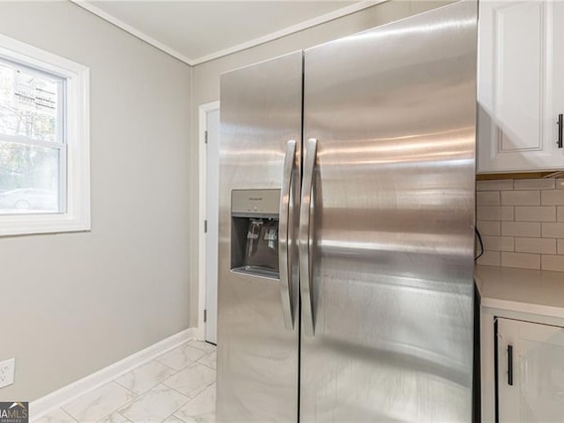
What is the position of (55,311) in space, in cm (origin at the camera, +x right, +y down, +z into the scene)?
(-139, 61, 183)

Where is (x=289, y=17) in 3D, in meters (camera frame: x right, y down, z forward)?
(0.05, -1.38, 2.12)

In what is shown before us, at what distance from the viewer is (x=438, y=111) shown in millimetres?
983

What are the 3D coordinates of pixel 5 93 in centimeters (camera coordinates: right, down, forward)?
(-157, -67, 170)

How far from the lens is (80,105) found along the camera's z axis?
195 cm

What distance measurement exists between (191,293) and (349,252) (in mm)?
2077

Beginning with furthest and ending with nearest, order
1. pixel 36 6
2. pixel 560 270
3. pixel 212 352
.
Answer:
pixel 212 352 > pixel 36 6 > pixel 560 270

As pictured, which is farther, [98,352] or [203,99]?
[203,99]

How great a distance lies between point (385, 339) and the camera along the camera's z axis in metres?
1.07

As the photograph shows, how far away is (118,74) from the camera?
2.16 meters

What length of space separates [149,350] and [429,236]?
7.63 ft

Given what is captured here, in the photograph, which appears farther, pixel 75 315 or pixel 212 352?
pixel 212 352

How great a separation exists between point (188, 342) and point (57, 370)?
103cm

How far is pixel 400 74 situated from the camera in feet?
3.43

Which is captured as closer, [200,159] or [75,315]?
[75,315]

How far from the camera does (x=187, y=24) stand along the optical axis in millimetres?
2182

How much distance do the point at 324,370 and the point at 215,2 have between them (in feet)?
7.29

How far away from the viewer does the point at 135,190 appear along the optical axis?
7.53 ft

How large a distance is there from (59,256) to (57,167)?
57 centimetres

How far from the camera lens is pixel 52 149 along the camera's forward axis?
1.90m

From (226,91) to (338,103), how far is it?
60 centimetres

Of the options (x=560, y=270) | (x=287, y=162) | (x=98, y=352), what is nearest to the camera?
(x=287, y=162)

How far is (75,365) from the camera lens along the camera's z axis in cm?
193
